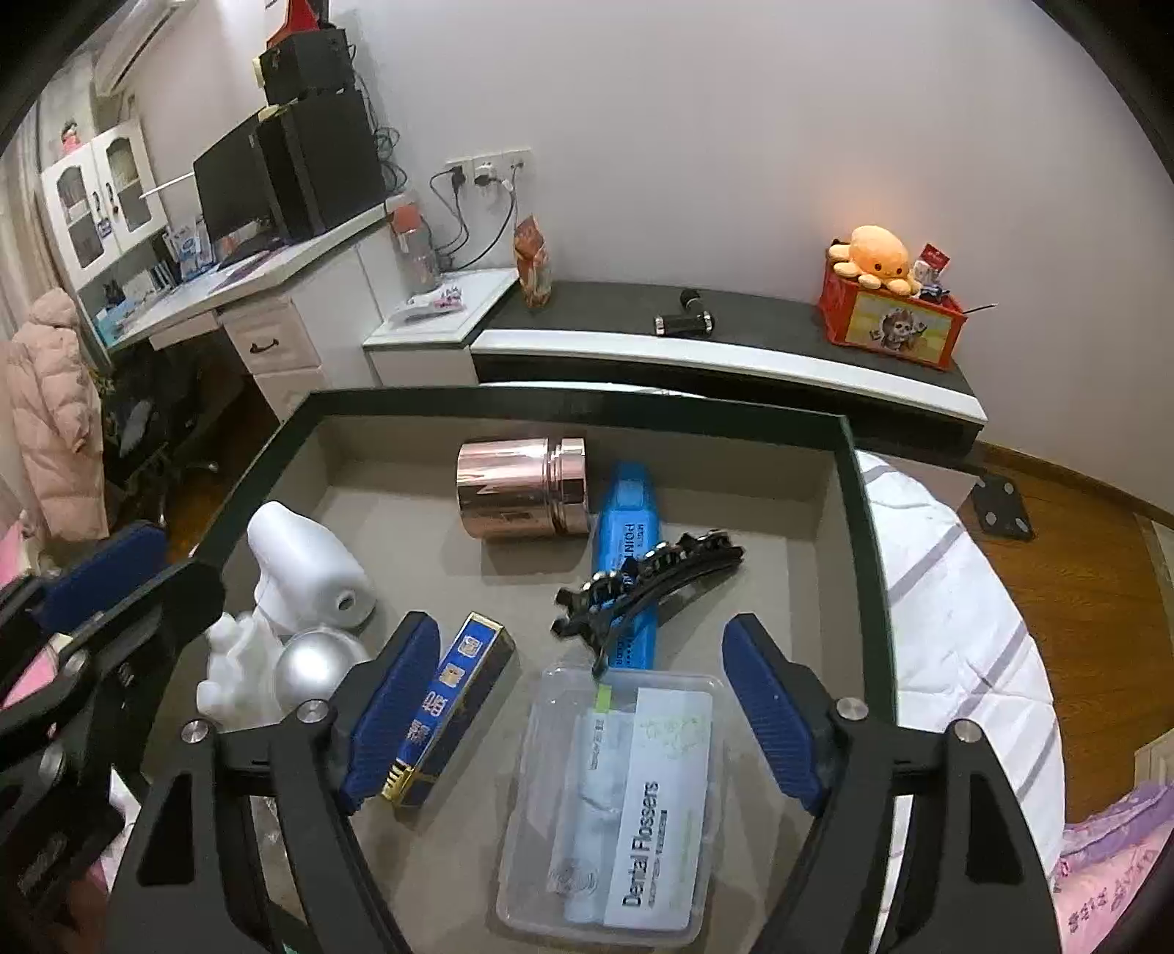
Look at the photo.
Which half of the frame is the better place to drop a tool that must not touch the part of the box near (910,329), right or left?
left
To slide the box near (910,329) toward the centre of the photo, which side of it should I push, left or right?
right
